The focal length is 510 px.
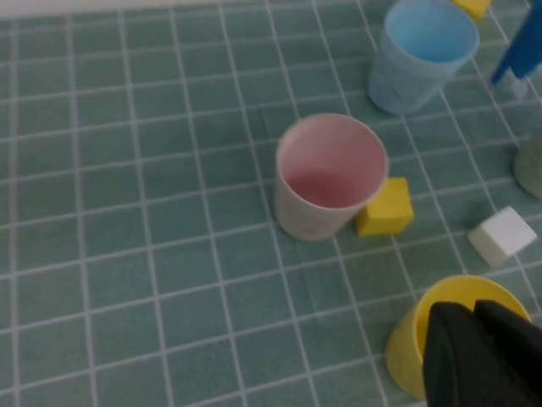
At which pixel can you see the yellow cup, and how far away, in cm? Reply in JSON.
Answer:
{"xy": [415, 340], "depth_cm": 31.3}

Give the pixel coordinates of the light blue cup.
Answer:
(419, 55)

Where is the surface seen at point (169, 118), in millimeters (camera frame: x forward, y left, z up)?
(468, 94, 83)

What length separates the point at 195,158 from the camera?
44.9cm

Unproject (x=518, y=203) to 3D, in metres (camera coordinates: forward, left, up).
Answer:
(0.462, -0.218, 0.005)

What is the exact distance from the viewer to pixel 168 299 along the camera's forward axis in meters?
0.39

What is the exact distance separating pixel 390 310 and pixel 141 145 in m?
0.25

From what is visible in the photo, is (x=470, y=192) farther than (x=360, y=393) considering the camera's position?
Yes

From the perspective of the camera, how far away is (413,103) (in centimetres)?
47.9

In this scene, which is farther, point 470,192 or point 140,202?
point 470,192

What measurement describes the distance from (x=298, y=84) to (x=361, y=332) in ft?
0.81

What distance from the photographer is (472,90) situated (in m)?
0.52

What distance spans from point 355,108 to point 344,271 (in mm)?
171

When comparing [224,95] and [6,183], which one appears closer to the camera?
[6,183]

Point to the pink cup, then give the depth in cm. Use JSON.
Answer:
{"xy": [326, 178], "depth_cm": 41.5}

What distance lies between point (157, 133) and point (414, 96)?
0.759ft

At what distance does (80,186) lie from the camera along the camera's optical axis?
0.42 m

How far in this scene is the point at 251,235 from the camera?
418mm

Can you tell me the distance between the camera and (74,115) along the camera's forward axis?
0.46 metres

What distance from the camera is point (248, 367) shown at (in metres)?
0.37
